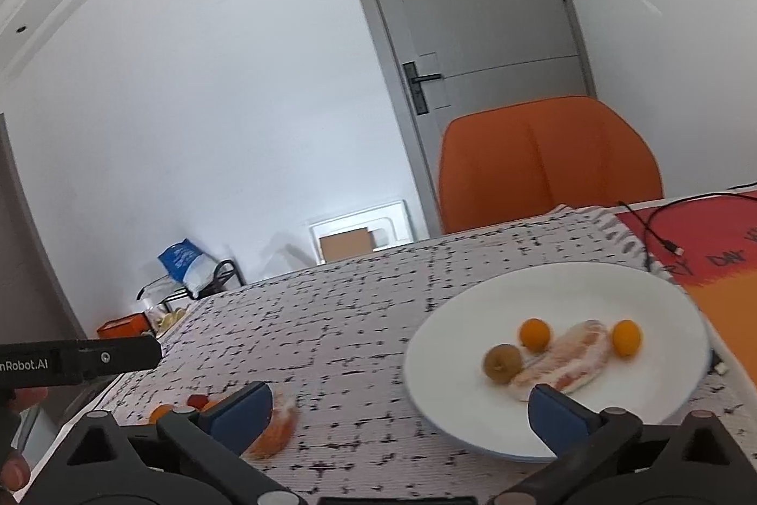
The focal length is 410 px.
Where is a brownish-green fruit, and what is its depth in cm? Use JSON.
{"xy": [500, 364], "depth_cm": 25.9}
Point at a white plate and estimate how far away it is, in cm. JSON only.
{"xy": [657, 311], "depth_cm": 24.6}
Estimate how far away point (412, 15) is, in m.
1.414
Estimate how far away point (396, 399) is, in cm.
29.4
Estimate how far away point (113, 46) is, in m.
1.501
